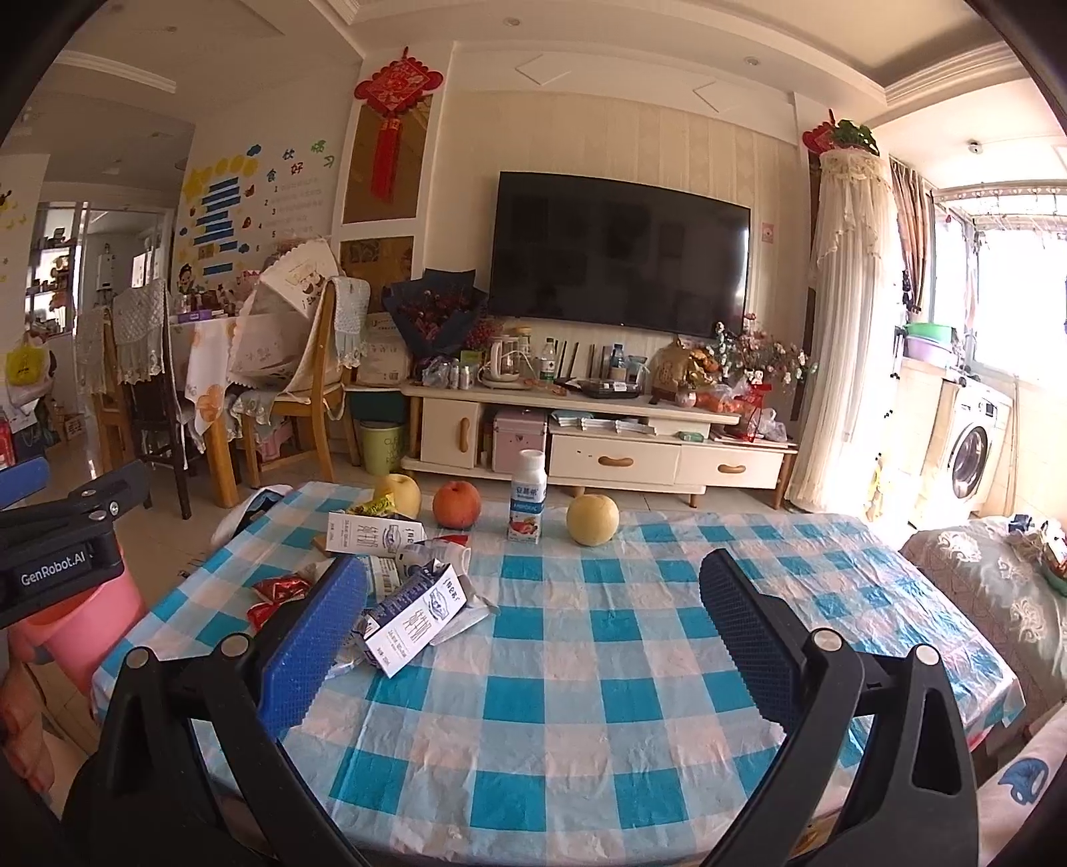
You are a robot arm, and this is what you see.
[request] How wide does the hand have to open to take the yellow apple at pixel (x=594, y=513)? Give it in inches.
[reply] 3.1 inches
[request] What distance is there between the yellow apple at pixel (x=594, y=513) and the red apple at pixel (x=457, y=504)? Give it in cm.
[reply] 20.7 centimetres
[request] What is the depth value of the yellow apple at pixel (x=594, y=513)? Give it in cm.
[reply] 59.6 centimetres
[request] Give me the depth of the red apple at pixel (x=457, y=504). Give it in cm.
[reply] 61.6 centimetres
